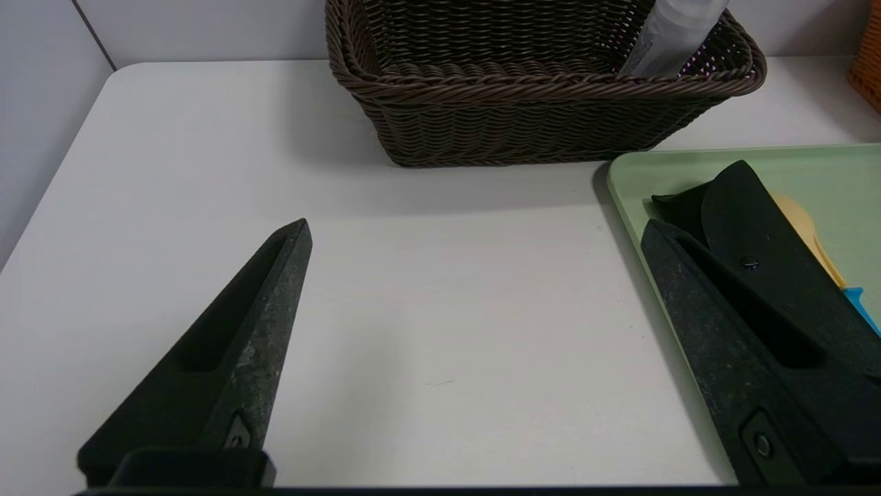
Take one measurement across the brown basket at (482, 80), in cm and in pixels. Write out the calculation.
Actual span ~ 27.1 cm
Edge pixels: (340, 83), (761, 83)
Span in pixels = 761 - 340 = 421 px
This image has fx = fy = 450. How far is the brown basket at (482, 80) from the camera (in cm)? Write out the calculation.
Depth = focal length * actual span / span in pixels = 450 * 27.1 / 421 = 29.0 cm
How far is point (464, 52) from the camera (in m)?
0.42
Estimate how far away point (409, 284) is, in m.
0.30
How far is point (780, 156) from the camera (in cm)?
38.0
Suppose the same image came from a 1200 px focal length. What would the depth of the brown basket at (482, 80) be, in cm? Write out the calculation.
Depth = focal length * actual span / span in pixels = 1200 * 27.1 / 421 = 77.2 cm
